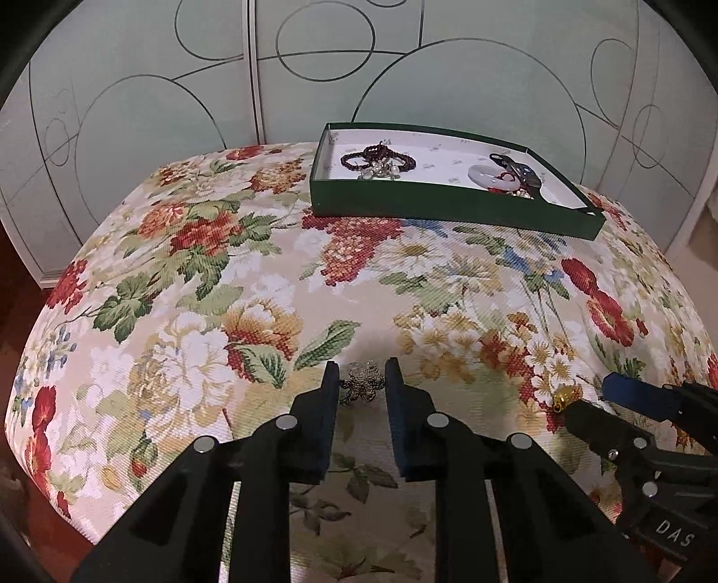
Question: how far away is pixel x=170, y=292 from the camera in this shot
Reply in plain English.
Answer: That's 16.5 centimeters.

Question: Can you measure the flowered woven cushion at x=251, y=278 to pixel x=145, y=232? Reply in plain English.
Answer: Somewhere around 17.1 centimeters.

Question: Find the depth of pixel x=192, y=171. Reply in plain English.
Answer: 31.2 centimeters from the camera.

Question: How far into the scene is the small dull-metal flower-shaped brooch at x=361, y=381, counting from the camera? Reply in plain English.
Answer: About 13.3 centimeters from the camera.

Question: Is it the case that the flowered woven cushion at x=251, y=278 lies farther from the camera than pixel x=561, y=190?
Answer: no

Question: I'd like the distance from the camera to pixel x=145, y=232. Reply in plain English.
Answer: Around 21.7 centimeters.

